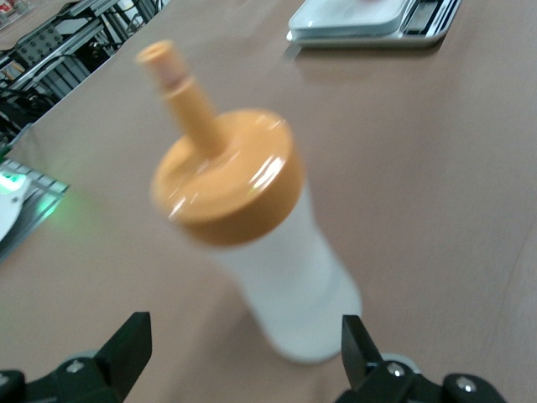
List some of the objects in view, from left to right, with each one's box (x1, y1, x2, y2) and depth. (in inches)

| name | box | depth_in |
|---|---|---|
| white bottle | [138, 41, 362, 363] | 4.0 |
| white plastic tray | [289, 0, 409, 38] | 16.6 |

